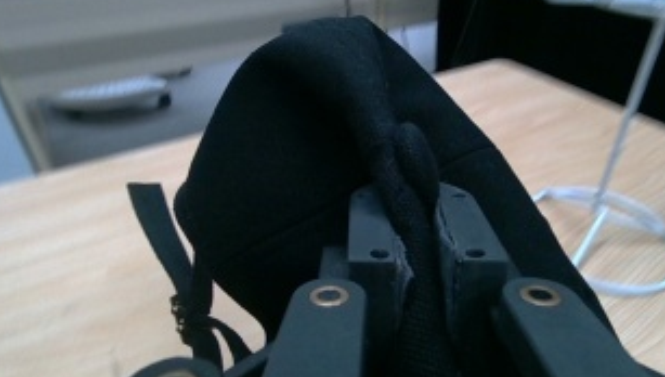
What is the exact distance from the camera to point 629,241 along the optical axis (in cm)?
39.5

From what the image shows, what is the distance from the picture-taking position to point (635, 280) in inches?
14.14

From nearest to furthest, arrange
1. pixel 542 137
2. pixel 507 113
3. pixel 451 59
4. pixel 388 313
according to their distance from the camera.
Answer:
pixel 388 313
pixel 542 137
pixel 507 113
pixel 451 59

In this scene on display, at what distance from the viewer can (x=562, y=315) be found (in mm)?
65

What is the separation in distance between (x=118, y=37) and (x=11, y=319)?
118.2 cm

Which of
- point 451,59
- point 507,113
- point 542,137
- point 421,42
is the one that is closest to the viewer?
point 542,137

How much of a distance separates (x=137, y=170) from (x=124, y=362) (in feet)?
0.786

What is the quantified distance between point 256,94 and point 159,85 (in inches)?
73.76

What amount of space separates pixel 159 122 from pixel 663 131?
163.3 centimetres

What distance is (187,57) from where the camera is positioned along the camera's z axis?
1463 mm

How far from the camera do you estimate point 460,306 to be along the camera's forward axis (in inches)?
3.18

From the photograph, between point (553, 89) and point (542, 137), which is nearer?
point (542, 137)

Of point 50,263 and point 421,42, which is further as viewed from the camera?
point 421,42

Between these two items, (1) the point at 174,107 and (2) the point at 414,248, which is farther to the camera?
(1) the point at 174,107

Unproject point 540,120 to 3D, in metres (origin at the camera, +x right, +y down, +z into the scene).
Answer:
(0.264, -0.087, 0.583)

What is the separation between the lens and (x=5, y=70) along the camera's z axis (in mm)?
1250

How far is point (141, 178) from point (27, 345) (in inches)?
7.84

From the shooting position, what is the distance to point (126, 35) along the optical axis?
1350mm

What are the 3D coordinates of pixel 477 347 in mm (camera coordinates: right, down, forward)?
(26, 28, 81)

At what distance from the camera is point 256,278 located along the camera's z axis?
0.147m

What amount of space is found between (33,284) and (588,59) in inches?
50.52

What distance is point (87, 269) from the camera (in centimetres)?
38.0

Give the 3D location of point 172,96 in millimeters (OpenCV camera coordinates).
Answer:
(-653, -376, 1966)
